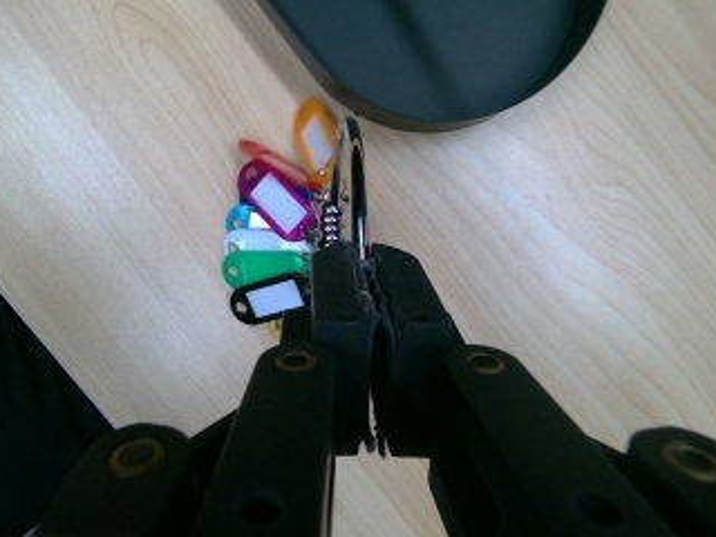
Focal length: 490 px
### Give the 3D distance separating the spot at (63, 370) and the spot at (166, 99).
6.1 inches

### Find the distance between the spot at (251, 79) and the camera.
9.6 inches

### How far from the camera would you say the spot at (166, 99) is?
9.4 inches

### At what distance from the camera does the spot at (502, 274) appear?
10.5 inches

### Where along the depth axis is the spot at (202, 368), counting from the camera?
10.0 inches

